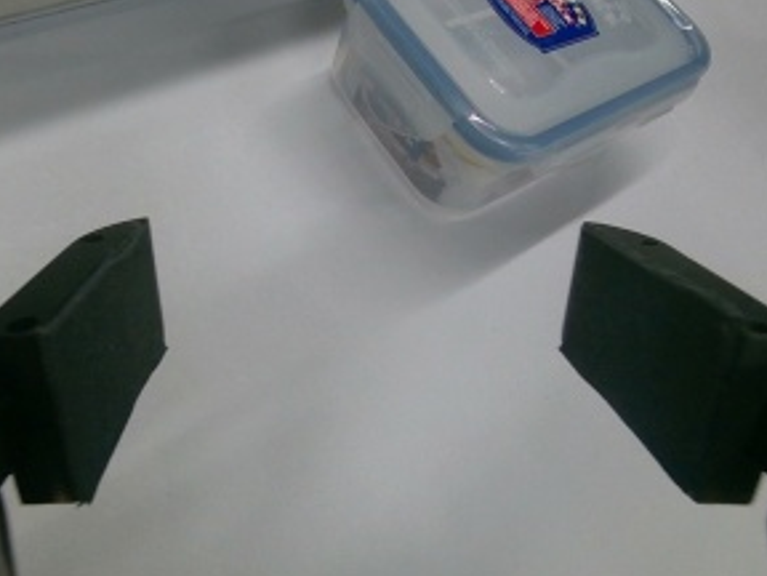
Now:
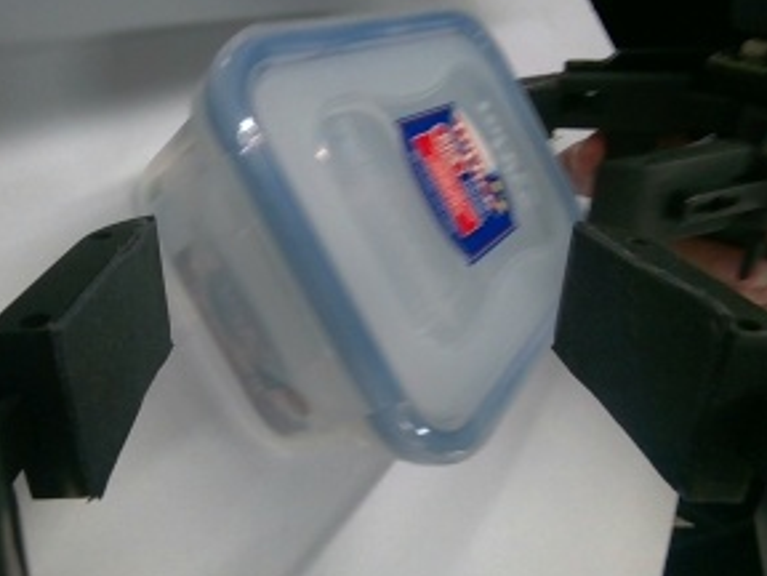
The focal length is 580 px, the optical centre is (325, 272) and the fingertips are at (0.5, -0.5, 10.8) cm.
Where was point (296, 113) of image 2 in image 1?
out of view
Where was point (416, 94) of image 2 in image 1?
out of view
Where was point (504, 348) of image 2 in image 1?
[580, 105]
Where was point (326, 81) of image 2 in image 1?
out of view
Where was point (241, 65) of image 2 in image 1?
out of view
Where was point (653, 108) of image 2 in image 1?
out of view
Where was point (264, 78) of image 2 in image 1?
out of view
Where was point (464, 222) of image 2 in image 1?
[539, 29]
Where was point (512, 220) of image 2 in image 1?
[592, 29]
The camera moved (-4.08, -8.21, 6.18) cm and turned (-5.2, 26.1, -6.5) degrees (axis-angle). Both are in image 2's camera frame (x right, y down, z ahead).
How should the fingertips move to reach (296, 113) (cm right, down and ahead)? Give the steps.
Match in image 1: out of view, so can't triangulate
Depth by eye: about 11.0 cm
Right of the camera = (x - centre x) * depth / focal length = (296 - 325) * 11.0 / 580 = -0.6 cm
Down from the camera = (y - centre y) * depth / focal length = (113 - 272) * 11.0 / 580 = -3.0 cm
From the fingertips = (right, down, depth) - fingertips = (-0.6, -3.0, 11.0) - (0.5, -0.5, 10.8) = (-1.1, -2.5, 0.2) cm
If I closed now, would that point be between the fingertips? no
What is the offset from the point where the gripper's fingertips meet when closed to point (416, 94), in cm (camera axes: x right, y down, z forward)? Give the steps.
Match in image 1: out of view, so can't triangulate
Depth by eye: about 13.9 cm
Right of the camera = (x - centre x) * depth / focal length = (416 - 325) * 13.9 / 580 = 2.2 cm
Down from the camera = (y - centre y) * depth / focal length = (94 - 272) * 13.9 / 580 = -4.3 cm
From the fingertips = (right, down, depth) - fingertips = (2.2, -4.3, 13.9) - (0.5, -0.5, 10.8) = (1.7, -3.8, 3.1) cm
If I closed now, would that point be between the fingertips? no
